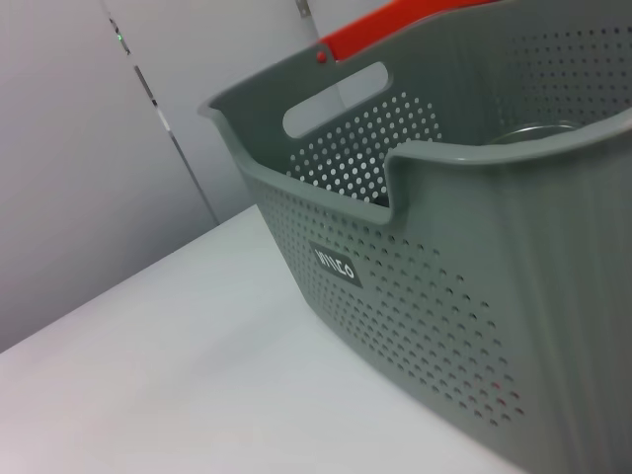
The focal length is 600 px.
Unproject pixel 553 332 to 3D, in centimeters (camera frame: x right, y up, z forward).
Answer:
(8.5, -3.4, 22.1)

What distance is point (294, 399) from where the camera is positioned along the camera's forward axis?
1.397 feet

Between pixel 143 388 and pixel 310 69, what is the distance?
30.2 cm

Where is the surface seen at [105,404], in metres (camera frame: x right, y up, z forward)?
(-0.184, -0.140, 0.513)

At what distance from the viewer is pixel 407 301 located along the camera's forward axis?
298mm

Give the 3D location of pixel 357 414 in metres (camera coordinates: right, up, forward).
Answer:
(0.023, -0.114, 0.391)

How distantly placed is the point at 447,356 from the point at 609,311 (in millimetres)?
97

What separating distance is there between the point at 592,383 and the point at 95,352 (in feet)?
1.628

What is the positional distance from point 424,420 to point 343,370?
83 millimetres

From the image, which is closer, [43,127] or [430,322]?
[430,322]

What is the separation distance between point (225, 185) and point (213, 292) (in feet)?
0.910

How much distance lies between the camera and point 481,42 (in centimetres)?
50.6

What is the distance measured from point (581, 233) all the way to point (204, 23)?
674mm

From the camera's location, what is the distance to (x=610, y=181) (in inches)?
7.07

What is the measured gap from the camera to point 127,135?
2.565 feet

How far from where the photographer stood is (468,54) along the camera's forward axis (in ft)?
1.700

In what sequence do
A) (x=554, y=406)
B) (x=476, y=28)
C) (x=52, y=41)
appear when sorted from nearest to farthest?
(x=554, y=406) < (x=476, y=28) < (x=52, y=41)

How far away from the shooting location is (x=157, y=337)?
576 millimetres

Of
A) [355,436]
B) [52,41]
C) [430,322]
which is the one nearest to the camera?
[430,322]

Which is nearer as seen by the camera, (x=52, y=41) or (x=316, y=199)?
(x=316, y=199)

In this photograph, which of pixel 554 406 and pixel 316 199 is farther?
pixel 316 199

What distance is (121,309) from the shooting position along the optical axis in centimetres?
66.0

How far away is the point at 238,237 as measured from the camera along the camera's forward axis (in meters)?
0.707
